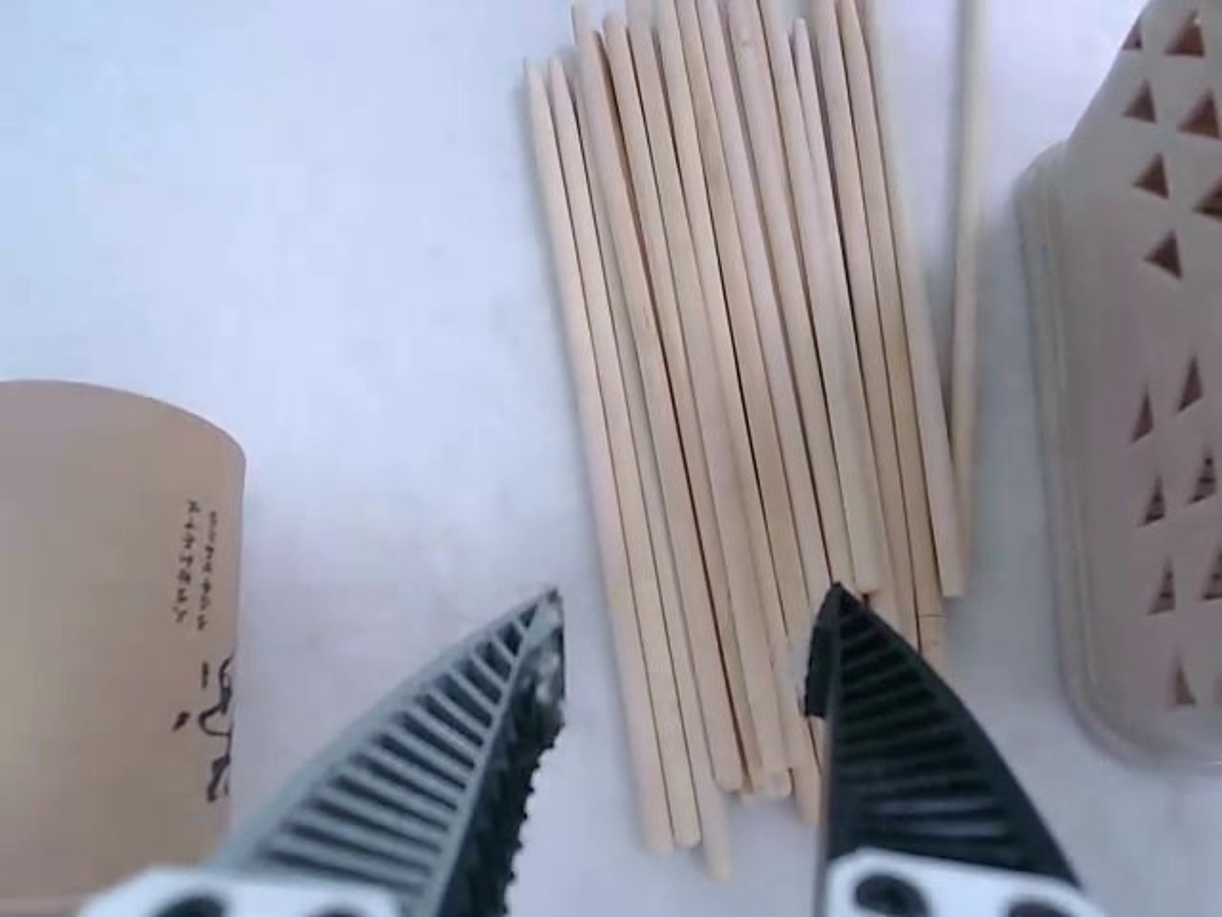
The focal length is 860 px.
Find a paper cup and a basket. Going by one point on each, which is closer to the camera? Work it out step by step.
Paper cup: pixel (107, 631), depth ≈ 13.2 cm
Basket: pixel (1146, 383), depth ≈ 15.4 cm
Depths: 13.2 < 15.4
Closer: paper cup
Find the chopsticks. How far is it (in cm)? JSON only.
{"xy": [736, 383], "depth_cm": 19.2}
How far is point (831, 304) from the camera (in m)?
0.196
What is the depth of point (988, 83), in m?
0.213
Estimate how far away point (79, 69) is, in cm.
23.7
